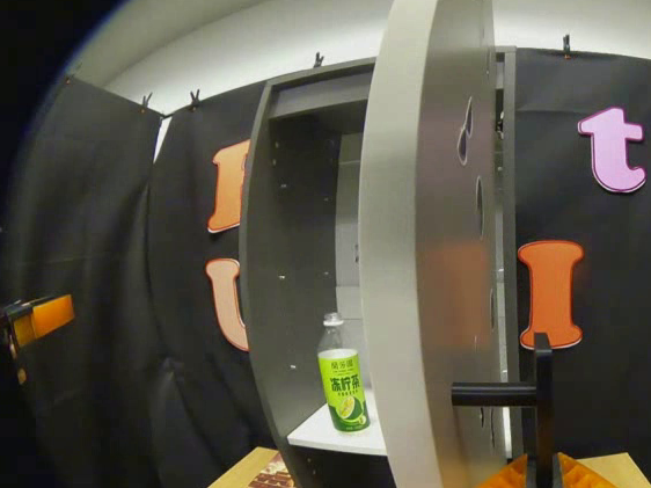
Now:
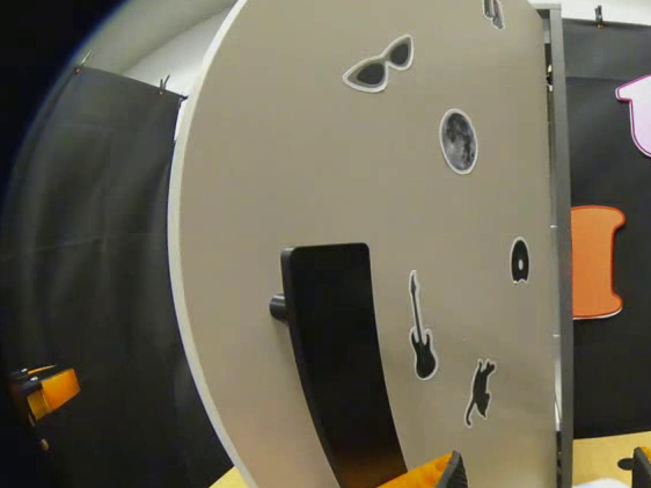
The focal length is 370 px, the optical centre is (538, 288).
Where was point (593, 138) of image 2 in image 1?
[553, 173]
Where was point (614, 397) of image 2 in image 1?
[577, 421]
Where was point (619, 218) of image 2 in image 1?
[577, 252]
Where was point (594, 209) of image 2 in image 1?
[553, 243]
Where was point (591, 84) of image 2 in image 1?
[553, 117]
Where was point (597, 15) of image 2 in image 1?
[564, 45]
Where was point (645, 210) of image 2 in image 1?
[604, 243]
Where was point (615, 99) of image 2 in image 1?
[577, 132]
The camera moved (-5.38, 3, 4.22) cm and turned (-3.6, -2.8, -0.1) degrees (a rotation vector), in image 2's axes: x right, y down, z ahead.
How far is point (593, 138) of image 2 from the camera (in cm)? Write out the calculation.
In image 1: (553, 173)
Lens distortion: too large to triangulate
Estimated depth ≈ 85.2 cm
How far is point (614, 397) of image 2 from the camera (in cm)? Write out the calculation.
In image 1: (577, 421)
Lens distortion: too large to triangulate
Estimated depth ≈ 96.2 cm
